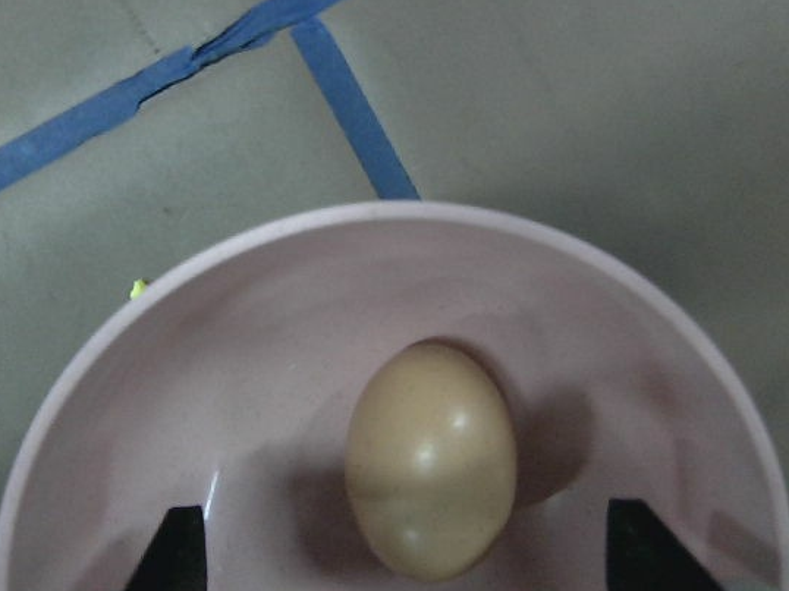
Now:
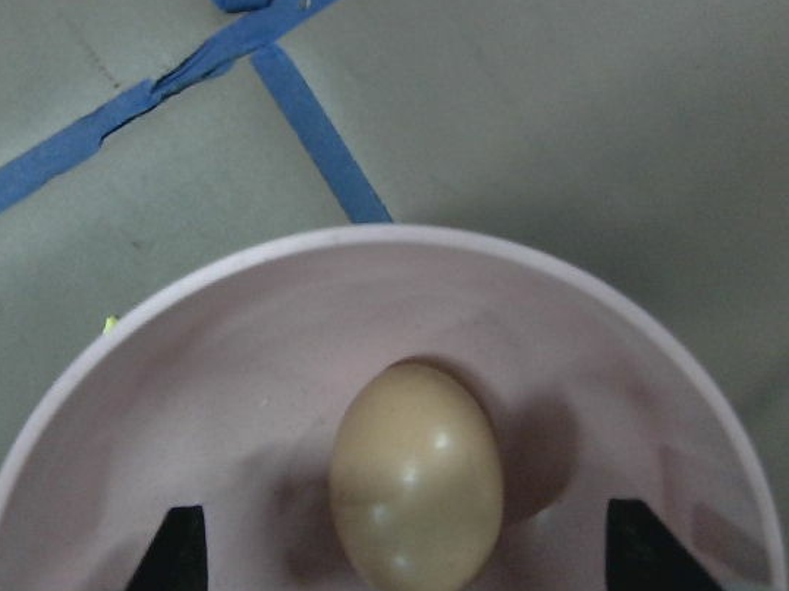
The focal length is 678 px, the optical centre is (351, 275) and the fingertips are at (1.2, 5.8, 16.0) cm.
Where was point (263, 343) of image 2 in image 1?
[287, 316]
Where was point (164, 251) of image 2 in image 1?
[195, 218]
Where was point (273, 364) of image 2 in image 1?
[296, 336]
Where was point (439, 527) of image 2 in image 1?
[452, 502]
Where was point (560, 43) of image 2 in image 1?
[602, 33]
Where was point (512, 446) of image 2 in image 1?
[527, 431]
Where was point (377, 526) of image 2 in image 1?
[391, 502]
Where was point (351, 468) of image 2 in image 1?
[367, 443]
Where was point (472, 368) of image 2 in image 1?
[493, 352]
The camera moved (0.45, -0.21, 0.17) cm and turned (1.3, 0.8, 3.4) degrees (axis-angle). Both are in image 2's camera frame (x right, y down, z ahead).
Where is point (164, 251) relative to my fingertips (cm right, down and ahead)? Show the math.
In image 1: (195, 218)
Lens distortion: small
With the camera's turn undone = (195, 218) rotated by (-1.3, -0.8, -3.4) degrees = (183, 243)
Shift in x = 183 − 164 = 19 px
Pixels from centre = 183 − 351 = -168 px
Depth = (focal length × move right − pixels from centre × move ahead) ÷ shift = (678 × 0.45 − (-168) × 0.17) ÷ 19 = (305.1 − (-28.56)) ÷ 19 = 333.66 ÷ 19 = 17.6 cm
Right of the camera = (x − centre x) × depth ÷ focal length = (164 − 351) × 17.6 ÷ 678 = -4.9 cm
Down from the camera = (y − centre y) × depth ÷ focal length = (251 − 275) × 17.6 ÷ 678 = -0.6 cm
Offset = (right, down, depth) − fingertips = (-4.9, -0.6, 17.6) − (1.2, 5.8, 16.0) = (-6.1, -6.4, 1.6) cm
Between the fingers? no
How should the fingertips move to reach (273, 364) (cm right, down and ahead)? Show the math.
In image 1: (296, 336)
Lens distortion: small
With the camera's turn undone = (296, 336) rotated by (-1.3, -0.8, -3.4) degrees = (291, 355)
Shift in x = 291 − 273 = 18 px
Pixels from centre = 291 − 351 = -60 px
Depth = (focal length × move right − pixels from centre × move ahead) ÷ shift = (678 × 0.45 − (-60) × 0.17) ÷ 18 = (305.1 − (-10.2)) ÷ 18 = 315.3 ÷ 18 = 17.5 cm
Right of the camera = (x − centre x) × depth ÷ focal length = (273 − 351) × 17.5 ÷ 678 = -2.0 cm
Down from the camera = (y − centre y) × depth ÷ focal length = (364 − 275) × 17.5 ÷ 678 = 2.3 cm
Offset = (right, down, depth) − fingertips = (-2.0, 2.3, 17.5) − (1.2, 5.8, 16.0) = (-3.2, -3.5, 1.5) cm
Between the fingers? no
